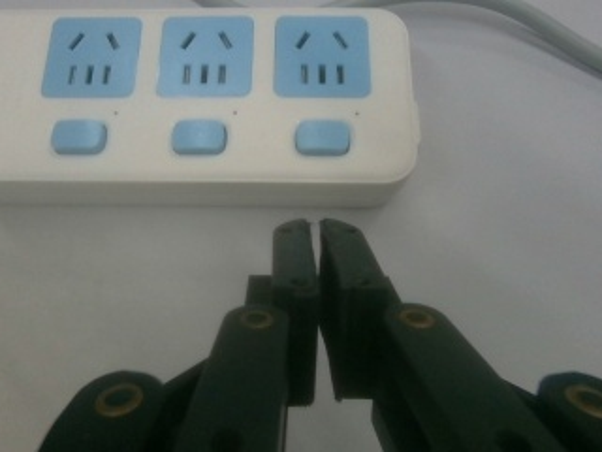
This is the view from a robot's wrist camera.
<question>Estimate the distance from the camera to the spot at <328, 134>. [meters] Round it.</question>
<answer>0.14</answer>
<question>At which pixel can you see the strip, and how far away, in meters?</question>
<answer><177, 106>, 0.14 m</answer>
